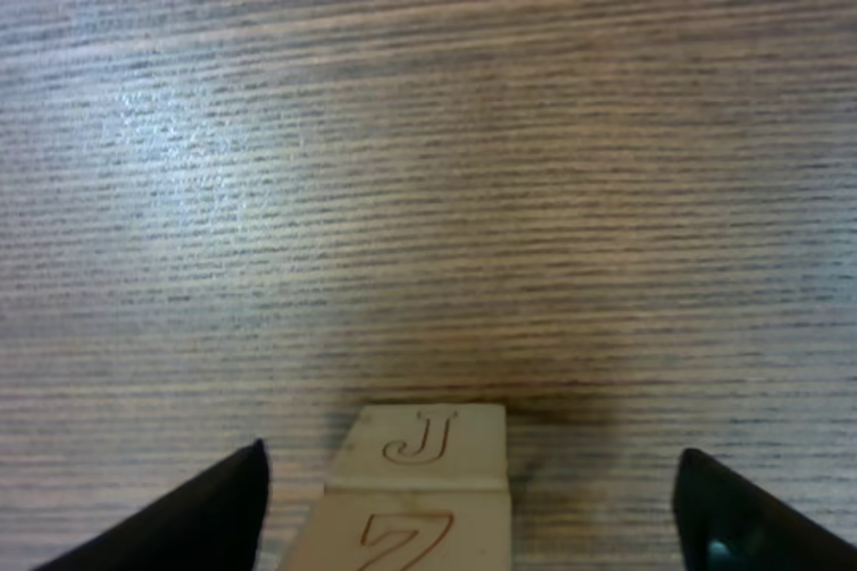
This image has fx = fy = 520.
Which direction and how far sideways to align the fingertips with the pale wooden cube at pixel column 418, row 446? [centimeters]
0.9 cm left
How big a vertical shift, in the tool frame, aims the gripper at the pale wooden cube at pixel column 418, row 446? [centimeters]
0.7 cm up
